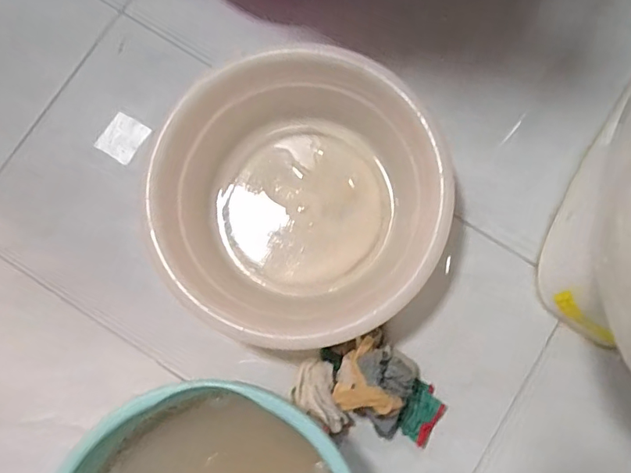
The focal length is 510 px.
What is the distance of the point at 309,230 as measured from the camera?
0.745m

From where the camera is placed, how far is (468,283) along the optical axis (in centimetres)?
72.5

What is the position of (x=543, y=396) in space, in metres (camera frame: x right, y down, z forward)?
(0.318, 0.224, 0.696)

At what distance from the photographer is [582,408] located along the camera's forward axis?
69.1 centimetres

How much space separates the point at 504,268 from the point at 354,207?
23.2 centimetres

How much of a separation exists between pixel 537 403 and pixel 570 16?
590 millimetres

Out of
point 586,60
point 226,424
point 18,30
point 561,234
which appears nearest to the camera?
point 226,424

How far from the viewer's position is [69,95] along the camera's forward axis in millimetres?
786

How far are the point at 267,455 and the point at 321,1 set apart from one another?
70.5cm

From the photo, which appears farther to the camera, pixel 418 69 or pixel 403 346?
pixel 418 69

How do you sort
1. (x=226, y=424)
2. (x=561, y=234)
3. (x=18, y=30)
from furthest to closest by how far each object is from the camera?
(x=18, y=30) > (x=561, y=234) > (x=226, y=424)

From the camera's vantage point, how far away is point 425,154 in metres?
0.642

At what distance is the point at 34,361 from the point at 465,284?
0.641 metres

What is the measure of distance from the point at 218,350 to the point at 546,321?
0.470m

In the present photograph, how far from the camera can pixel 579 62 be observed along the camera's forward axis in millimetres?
783

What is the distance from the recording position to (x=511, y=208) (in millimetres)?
733

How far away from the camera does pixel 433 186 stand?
633 millimetres

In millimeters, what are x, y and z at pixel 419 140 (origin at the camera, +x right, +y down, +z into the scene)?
(133, -121, 644)

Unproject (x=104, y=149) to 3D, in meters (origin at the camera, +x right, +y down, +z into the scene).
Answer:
(-0.309, -0.128, 0.779)

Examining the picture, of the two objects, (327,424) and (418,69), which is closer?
(327,424)

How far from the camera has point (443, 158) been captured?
0.625 metres

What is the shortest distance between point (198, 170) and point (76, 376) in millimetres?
367

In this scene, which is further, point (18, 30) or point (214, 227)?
point (18, 30)
